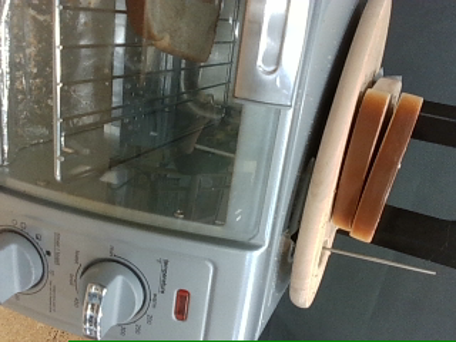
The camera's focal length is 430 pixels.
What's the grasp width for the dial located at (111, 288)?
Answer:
31 mm
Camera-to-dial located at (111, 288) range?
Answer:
218 mm
